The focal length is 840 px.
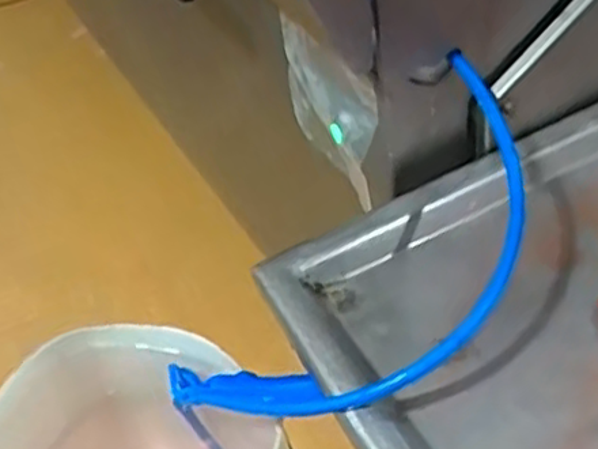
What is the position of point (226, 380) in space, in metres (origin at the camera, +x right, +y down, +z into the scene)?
(-0.067, 0.144, 0.783)

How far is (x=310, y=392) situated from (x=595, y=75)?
1.459 feet

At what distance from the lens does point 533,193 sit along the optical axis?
829mm

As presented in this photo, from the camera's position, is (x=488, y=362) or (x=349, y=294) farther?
(x=349, y=294)

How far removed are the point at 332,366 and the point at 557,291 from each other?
21.0cm

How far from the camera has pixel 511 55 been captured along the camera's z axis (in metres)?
0.813

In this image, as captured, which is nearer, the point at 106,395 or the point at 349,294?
the point at 349,294

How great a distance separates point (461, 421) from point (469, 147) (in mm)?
297

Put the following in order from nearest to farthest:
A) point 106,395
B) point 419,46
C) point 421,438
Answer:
point 421,438 → point 419,46 → point 106,395

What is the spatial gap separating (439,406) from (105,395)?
0.380 meters

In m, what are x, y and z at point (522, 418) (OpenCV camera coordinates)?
(0.179, 0.155, 0.670)

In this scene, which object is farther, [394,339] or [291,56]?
[291,56]

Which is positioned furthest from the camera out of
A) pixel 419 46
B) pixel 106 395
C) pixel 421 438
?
pixel 106 395

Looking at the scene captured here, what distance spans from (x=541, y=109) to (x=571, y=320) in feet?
0.797

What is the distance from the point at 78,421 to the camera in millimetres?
891

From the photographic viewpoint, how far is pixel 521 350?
2.342 ft

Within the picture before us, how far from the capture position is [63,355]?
87.3cm

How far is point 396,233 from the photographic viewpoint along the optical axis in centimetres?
80.4

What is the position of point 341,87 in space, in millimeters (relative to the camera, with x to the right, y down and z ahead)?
(42, -133, 819)

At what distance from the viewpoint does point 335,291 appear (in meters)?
0.784

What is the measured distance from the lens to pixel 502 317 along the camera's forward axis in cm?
72.9

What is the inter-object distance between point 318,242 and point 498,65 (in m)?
0.246

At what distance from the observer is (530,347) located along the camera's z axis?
2.343 ft
